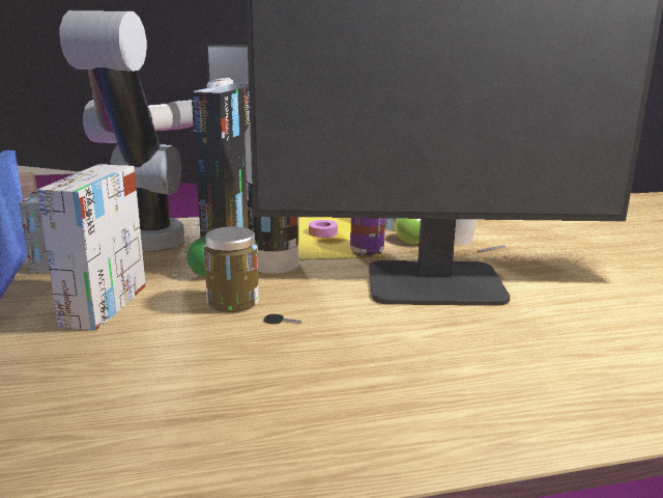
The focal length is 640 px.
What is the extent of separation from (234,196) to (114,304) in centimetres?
33.1

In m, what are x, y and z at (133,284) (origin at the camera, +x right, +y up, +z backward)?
(-0.309, -0.056, -0.999)

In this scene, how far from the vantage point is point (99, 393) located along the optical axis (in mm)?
749

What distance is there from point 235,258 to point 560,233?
0.74 meters

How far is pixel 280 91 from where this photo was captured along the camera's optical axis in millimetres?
957

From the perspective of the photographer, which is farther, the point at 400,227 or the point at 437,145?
the point at 400,227

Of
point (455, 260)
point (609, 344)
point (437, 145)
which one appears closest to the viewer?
point (609, 344)

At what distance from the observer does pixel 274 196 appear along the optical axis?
3.320 feet

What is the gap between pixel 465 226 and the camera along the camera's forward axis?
1.23 metres

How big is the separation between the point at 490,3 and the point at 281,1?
0.30 metres

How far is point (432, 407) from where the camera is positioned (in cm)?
72.6

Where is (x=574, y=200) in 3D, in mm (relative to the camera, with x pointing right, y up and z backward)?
(389, 77, -1007)

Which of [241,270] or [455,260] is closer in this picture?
[241,270]

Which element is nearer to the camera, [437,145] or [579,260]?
[437,145]

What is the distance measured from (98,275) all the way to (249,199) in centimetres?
28.7

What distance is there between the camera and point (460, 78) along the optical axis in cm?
94.6

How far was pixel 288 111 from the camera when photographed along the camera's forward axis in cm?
96.6

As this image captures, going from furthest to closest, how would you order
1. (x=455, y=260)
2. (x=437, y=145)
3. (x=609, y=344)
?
(x=455, y=260), (x=437, y=145), (x=609, y=344)

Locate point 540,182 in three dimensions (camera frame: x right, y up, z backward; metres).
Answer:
(0.330, 0.106, -0.998)

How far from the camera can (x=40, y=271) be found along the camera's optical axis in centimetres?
109.2

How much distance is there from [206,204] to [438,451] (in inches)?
26.72

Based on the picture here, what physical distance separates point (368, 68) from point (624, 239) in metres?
0.70

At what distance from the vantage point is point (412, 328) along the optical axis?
0.91 metres
